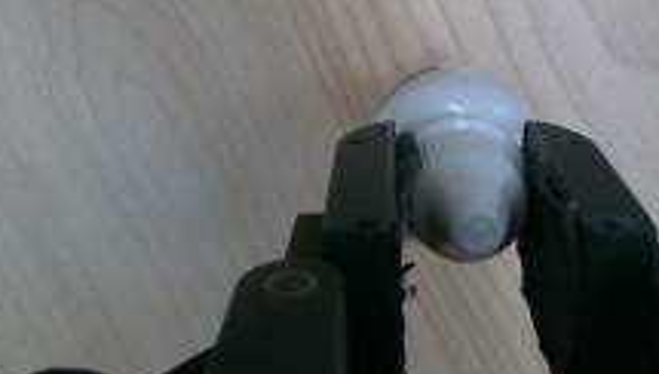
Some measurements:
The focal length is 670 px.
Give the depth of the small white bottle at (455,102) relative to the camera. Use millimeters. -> 109 mm.
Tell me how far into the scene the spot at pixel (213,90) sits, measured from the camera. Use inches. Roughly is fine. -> 7 in.
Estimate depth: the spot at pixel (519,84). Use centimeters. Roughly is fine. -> 16 cm.
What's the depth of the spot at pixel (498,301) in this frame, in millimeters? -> 181 mm.
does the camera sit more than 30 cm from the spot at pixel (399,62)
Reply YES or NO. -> NO.
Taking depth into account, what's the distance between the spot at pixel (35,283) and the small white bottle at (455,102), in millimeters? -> 136 mm.
